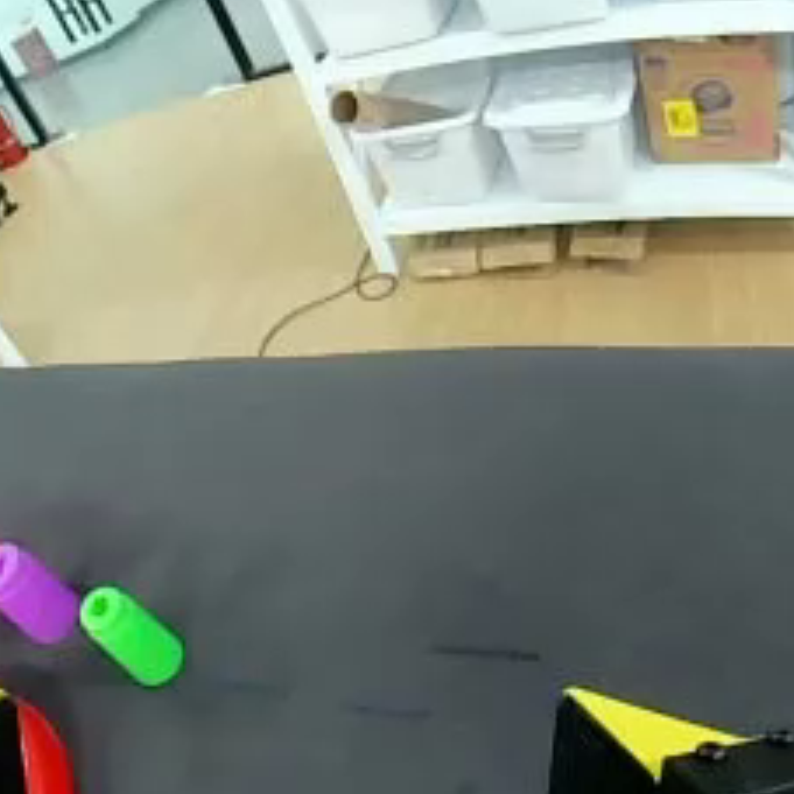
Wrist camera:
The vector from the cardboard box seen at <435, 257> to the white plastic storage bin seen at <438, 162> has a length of 0.252 metres.
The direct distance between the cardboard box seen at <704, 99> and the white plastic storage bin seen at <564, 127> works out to 0.327 metres.
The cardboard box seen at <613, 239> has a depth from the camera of 1.432 metres.
